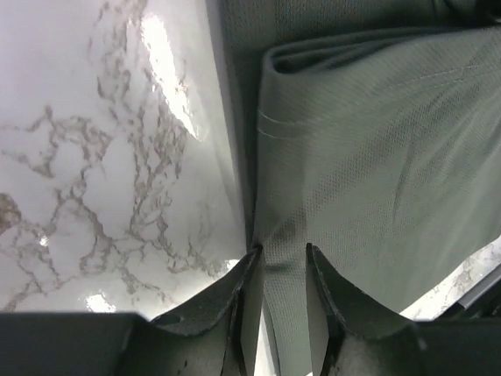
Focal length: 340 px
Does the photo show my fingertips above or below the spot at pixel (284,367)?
above
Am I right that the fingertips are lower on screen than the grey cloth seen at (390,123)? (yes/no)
yes
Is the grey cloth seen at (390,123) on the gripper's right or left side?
right
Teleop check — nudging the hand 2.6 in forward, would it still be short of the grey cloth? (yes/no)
no
